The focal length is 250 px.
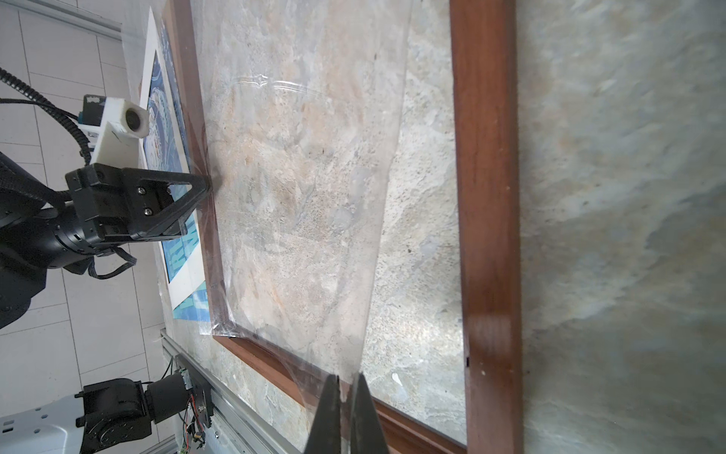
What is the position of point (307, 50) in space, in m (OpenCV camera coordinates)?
(-0.029, -0.120, 0.167)

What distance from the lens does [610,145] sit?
77 mm

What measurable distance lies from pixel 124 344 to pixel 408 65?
2.909 feet

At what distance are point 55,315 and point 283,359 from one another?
707 millimetres

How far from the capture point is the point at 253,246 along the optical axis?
0.825 ft

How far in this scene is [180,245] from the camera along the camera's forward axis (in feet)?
1.456

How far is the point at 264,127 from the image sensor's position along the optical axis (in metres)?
0.215

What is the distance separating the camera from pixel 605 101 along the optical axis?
0.253 ft

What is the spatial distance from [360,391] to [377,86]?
0.132m

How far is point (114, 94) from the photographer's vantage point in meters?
0.663

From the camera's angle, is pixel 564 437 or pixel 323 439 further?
pixel 564 437

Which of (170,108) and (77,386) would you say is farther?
(77,386)

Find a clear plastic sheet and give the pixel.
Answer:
(306,177)

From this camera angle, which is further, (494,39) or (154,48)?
(154,48)

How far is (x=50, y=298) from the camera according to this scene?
575 millimetres

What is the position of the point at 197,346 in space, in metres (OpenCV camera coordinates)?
(-0.273, 0.169, 0.453)

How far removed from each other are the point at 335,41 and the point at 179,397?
55.6 centimetres

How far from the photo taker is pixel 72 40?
24.17 inches
